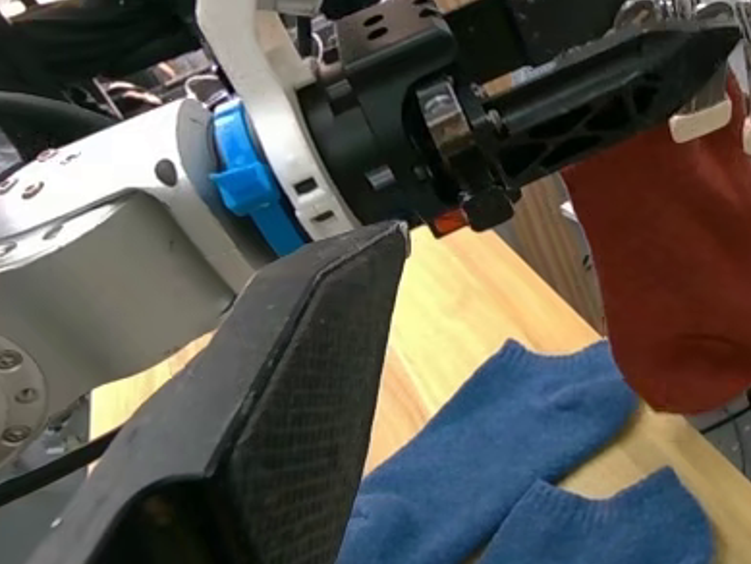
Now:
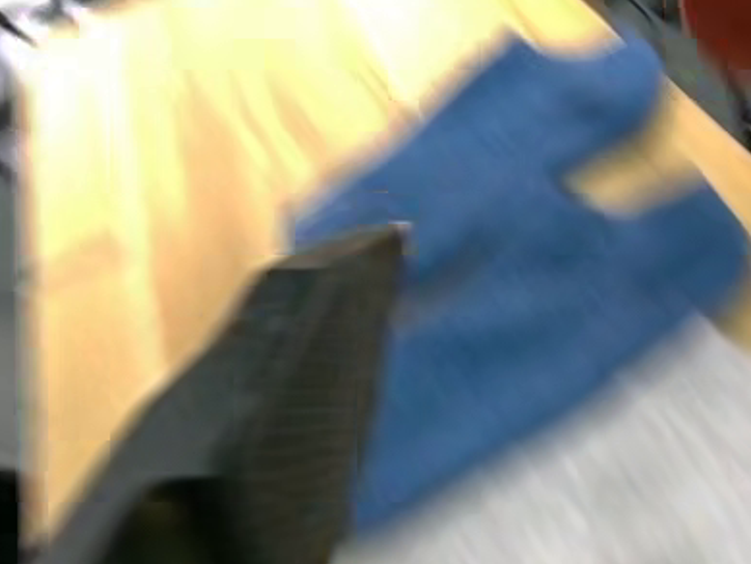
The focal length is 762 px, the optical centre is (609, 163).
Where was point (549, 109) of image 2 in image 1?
[542, 403]
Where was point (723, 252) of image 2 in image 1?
[693, 536]
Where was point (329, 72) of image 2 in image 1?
hidden
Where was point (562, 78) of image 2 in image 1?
[553, 374]
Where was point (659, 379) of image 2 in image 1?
out of view
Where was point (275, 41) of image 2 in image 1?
hidden
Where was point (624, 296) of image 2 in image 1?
out of view
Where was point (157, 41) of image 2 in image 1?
hidden
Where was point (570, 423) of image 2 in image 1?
out of view
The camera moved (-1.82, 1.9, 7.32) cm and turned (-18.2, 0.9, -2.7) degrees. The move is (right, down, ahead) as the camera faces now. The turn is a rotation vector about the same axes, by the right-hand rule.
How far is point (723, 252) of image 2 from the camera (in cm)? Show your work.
Match in image 1: (693, 536)
Lens distortion: small
Corrected for the turn = (693, 536) rotated by (18.2, -0.9, 2.7) degrees = (663, 271)
Disparity in x = 663 - 723 = -60 px
Pixels from centre = 663 - 609 = 54 px
Depth = (focal length * move right - pixels from centre * move ahead) / disparity = (762 * (-1.82) - 54 * 7.32) / (-60) = (-1386.84 - 395.28) / (-60) = -1782.12 / (-60) = 29.7 cm
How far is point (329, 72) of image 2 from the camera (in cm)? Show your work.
Match in image 1: hidden, so can't triangulate
Depth ≈ 44.3 cm
